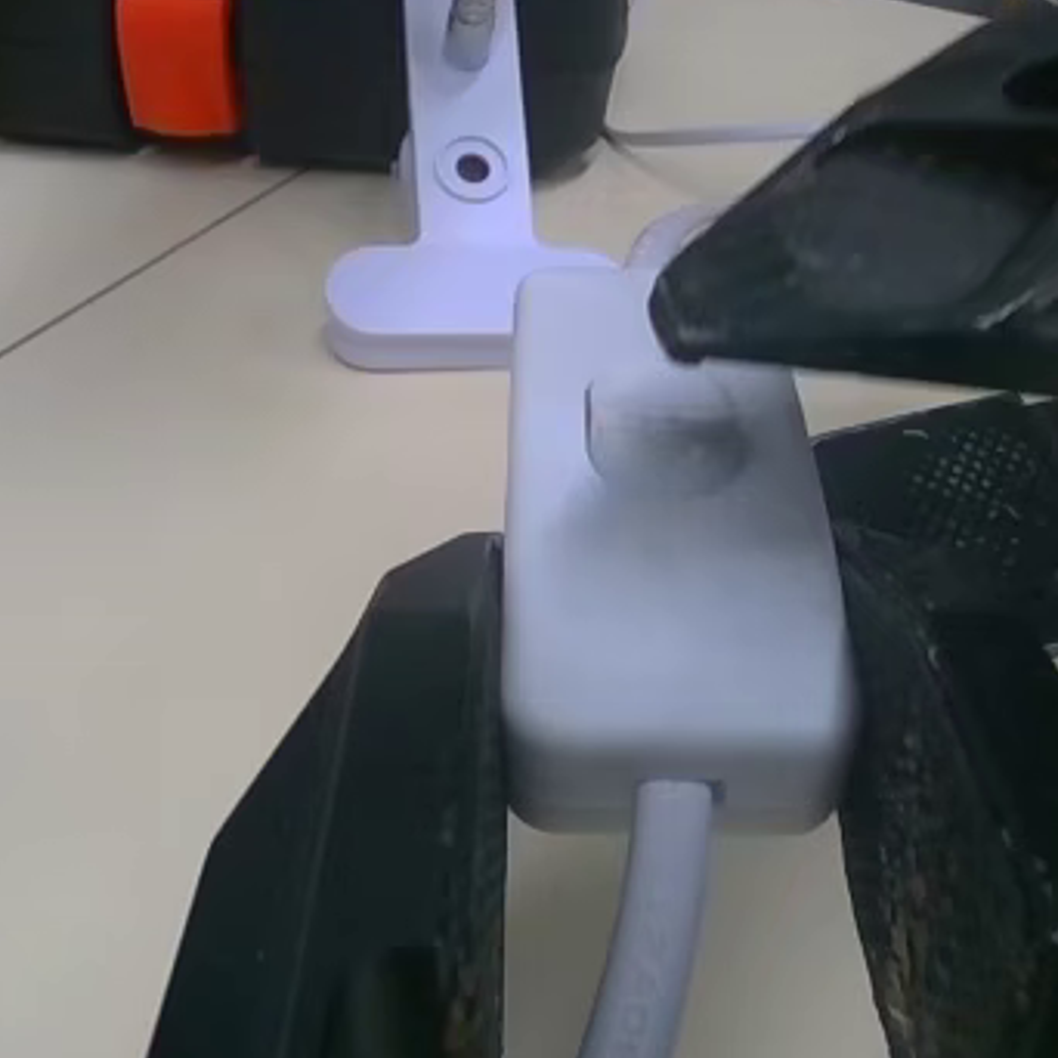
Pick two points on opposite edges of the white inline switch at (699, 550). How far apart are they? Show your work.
Actual span ≈ 2.3 cm
Edge pixels: (505, 550), (833, 550)
Apparent span = 833 − 505 = 328 px
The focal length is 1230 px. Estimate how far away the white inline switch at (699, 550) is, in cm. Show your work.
Depth = focal length × actual span / apparent span = 1230 × 2.3 / 328 = 8.6 cm
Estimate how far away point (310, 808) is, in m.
0.066
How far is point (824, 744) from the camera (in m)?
0.078
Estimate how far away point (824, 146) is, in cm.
8.2
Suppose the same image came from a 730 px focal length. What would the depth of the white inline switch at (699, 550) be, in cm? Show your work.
Depth = focal length × actual span / apparent span = 730 × 2.3 / 328 = 5.1 cm
